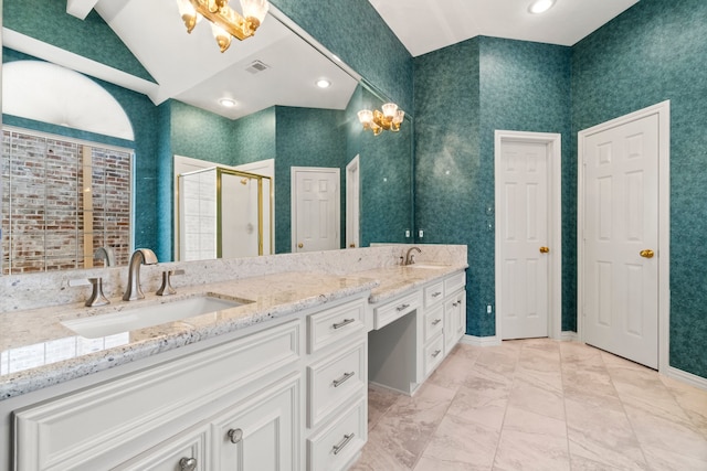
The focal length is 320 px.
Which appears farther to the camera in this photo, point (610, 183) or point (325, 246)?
point (610, 183)

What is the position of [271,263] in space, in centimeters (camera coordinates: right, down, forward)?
(-46, 15, 179)

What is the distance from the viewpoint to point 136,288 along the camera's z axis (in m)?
1.15

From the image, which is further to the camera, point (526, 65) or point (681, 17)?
point (526, 65)

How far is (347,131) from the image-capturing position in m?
2.37

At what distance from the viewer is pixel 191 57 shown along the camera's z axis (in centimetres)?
140

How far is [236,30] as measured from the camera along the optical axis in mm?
1484

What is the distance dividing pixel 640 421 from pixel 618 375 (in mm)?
732

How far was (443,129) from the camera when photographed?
3.32m

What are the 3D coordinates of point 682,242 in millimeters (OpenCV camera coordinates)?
(2484, 50, 2434)

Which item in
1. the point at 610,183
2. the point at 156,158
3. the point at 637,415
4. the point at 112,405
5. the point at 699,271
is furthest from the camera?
the point at 610,183

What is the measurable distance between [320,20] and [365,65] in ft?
1.92

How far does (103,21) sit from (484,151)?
9.58 ft

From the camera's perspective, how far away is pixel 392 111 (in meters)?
2.86

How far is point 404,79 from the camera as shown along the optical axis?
3.33 meters

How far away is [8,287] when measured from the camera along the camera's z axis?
38.4 inches

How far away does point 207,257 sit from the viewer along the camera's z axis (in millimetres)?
1488

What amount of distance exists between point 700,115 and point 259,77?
3062 mm

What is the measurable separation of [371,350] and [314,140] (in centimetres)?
152

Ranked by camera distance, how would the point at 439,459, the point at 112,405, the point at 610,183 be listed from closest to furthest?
the point at 112,405
the point at 439,459
the point at 610,183

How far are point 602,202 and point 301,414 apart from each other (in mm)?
3270

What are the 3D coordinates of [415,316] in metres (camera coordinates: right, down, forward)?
(0.41, 0.52, 2.10)

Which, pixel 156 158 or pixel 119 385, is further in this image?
pixel 156 158
